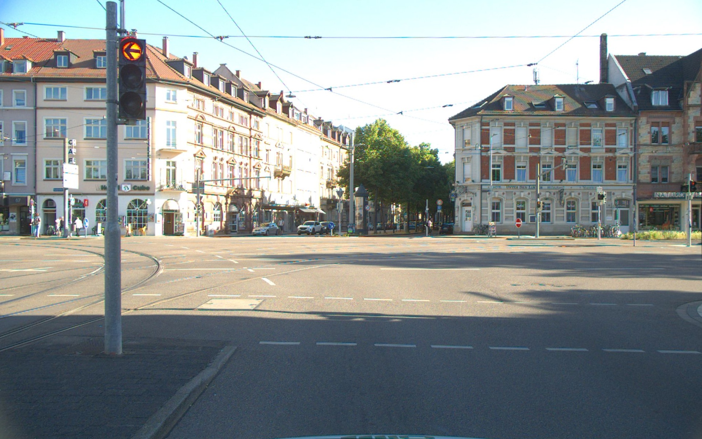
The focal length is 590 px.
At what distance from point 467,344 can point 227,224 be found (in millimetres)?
62340

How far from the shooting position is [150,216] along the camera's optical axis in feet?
187

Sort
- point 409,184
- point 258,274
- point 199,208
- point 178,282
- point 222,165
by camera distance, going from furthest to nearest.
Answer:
point 409,184, point 222,165, point 199,208, point 258,274, point 178,282

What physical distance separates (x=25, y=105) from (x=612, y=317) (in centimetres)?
6464

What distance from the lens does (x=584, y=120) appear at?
58.2 meters

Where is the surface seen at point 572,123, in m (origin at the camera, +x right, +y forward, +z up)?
(21.21, 58.04, 8.65)

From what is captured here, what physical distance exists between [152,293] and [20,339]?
161 inches

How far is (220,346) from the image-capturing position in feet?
22.1

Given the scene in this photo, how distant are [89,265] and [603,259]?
55.5ft

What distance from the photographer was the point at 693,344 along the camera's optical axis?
24.3 feet

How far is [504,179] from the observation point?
190 feet

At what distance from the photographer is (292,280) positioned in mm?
13362

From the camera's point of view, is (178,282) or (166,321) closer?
(166,321)

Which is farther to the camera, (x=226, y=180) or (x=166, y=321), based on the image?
(x=226, y=180)

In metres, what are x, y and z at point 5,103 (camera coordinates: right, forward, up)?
(-33.90, 56.92, 10.33)

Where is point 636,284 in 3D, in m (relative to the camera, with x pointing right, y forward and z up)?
(6.49, 13.71, -1.51)

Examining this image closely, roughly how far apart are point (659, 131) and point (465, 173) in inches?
763

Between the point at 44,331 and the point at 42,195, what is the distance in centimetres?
5620

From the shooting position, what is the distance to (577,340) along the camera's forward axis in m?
7.51

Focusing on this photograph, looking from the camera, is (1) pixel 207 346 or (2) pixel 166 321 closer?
(1) pixel 207 346

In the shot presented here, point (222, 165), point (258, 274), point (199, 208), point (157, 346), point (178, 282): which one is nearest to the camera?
point (157, 346)

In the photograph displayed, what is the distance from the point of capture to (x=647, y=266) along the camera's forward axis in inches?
716

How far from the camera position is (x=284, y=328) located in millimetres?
7921
